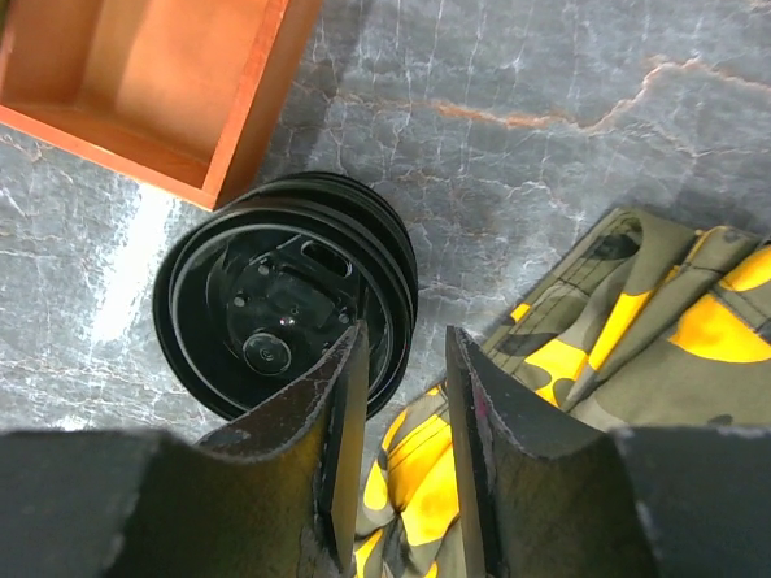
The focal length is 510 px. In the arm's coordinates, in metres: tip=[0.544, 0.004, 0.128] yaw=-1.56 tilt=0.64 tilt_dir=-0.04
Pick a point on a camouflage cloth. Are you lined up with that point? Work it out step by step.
Camouflage cloth: pixel (665, 324)
Spot straight below the gripper: (405, 324)
Gap right in the image ≈ 0.123 m
Gap up in the image ≈ -0.025 m
Image right, in the arm's axes = (cos(yaw), sin(yaw)) = (cos(-1.56), sin(-1.56)) = (0.011, -1.000)
Image up, in the arm's axes = (-sin(yaw), cos(yaw)) = (1.000, 0.011)
Move = gap right × image right + gap up × image up = 0.123 × (0.011, -1.000) + (-0.025) × (1.000, 0.011) = (-0.024, -0.123) m
New position = tip + move = (0.544, 0.004) + (-0.024, -0.123) = (0.520, -0.119) m
Length of the move = √((-0.024)² + (-0.123)²) = 0.125 m
Lined up (within 0.02 m)? 0.125 ≥ 0.02, so no
